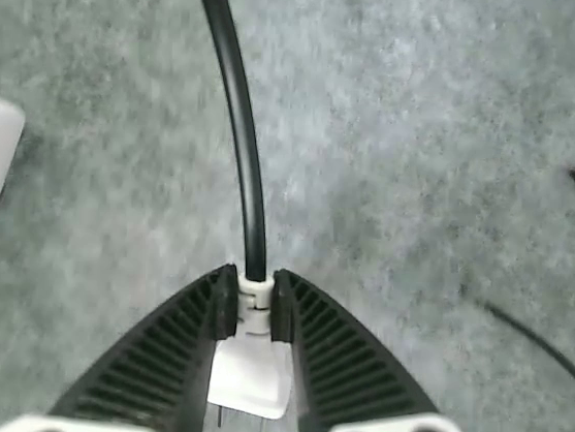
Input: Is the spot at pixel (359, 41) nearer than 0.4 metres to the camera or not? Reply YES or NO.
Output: YES
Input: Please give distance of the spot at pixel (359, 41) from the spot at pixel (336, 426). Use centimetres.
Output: Estimated: 13 centimetres.
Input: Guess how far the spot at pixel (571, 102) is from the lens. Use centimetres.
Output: Its depth is about 18 centimetres.
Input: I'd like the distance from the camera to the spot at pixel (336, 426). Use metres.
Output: It's about 0.08 metres away.
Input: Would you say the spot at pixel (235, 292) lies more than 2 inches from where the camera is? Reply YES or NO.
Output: YES
